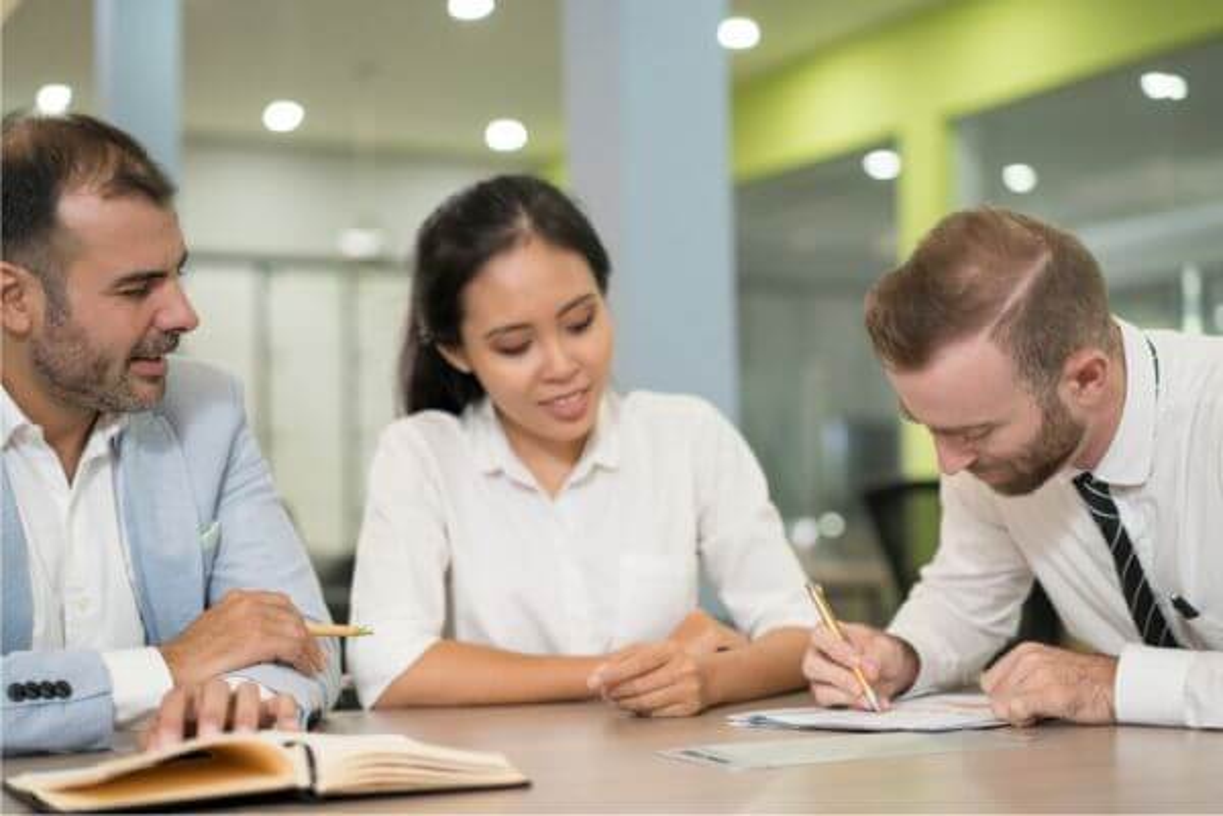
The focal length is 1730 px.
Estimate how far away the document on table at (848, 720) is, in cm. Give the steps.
Opposite edges: (730, 723), (990, 706)
True size ≈ 29.9 cm
Size in the image = √((990 - 730)² + (723 - 706)²) = 261 px
Distance = focal length × true size / size in the image = 1730 × 29.9 / 261 = 198.2 cm
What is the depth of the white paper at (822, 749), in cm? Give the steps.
Opposite edges: (674, 759), (1007, 730)
True size ≈ 33.7 cm
Size in the image = √((1007 - 674)² + (759 - 730)²) = 334 px
Distance = focal length × true size / size in the image = 1730 × 33.7 / 334 = 174.6 cm
